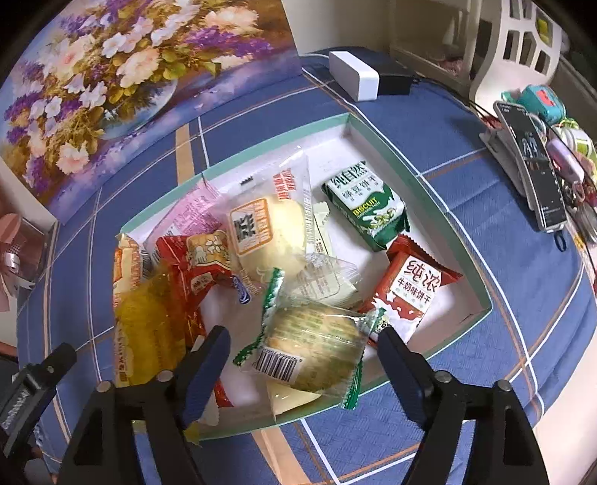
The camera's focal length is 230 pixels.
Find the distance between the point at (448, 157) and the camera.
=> 21.3 cm
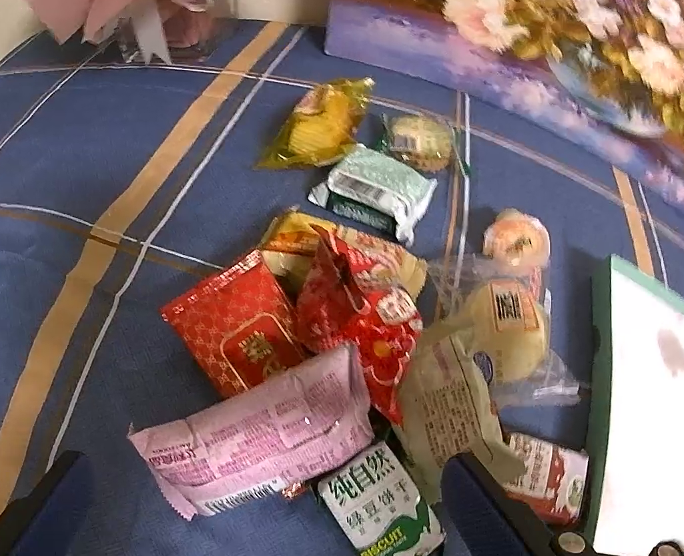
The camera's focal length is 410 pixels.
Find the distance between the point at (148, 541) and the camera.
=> 15.7 cm
